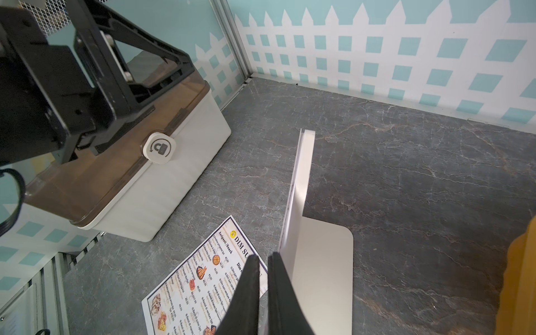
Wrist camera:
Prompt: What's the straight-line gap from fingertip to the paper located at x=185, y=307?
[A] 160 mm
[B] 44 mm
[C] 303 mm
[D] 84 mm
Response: [C]

